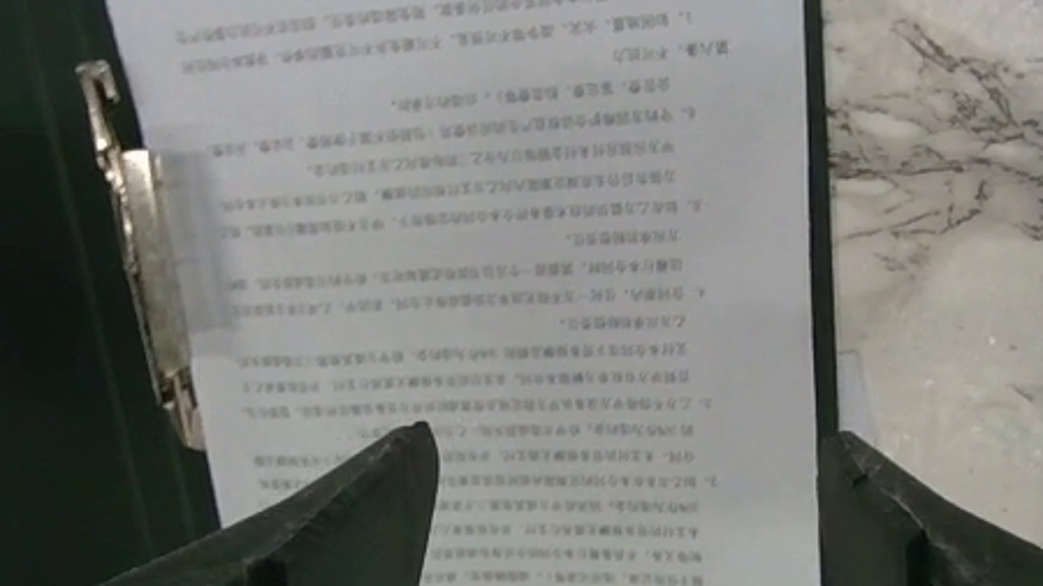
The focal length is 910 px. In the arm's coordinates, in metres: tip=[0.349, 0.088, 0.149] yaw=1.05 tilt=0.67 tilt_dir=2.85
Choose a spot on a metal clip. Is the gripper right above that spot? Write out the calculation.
Metal clip: at (133, 170)
Where the gripper would land: (718, 302)
Gap right in the picture ~ -0.191 m
Gap up in the picture ~ 0.041 m
Picture right, in the arm's axes = (cos(yaw), sin(yaw)) = (cos(1.05), sin(1.05)) = (0.498, 0.867)
Picture up, in the arm's axes = (-sin(yaw), cos(yaw)) = (-0.867, 0.498)
Move = gap right * picture right + gap up * picture up = -0.191 * (0.498, 0.867) + 0.041 * (-0.867, 0.498) = (-0.131, -0.145) m
Target = tip + move = (0.349, 0.088) + (-0.131, -0.145) = (0.218, -0.057) m
Length of the move = sqrt((-0.131)**2 + (-0.145)**2) = 0.195 m
Lined up (within 0.02 m)? 0.195 >= 0.02, so no
